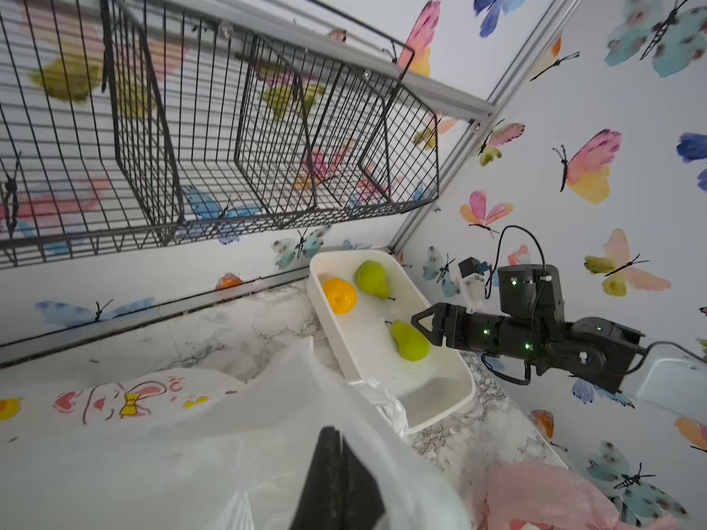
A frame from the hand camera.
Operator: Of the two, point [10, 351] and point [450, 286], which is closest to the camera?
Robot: Point [10, 351] is nearer.
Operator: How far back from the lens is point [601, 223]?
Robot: The camera is 61.2 cm from point [601, 223].
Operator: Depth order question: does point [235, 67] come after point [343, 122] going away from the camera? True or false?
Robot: false
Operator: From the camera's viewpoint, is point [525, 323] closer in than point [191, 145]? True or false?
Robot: false
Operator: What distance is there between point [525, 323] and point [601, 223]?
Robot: Around 36.2 cm, point to point.
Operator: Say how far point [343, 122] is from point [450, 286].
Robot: Best guess: 56.2 cm.
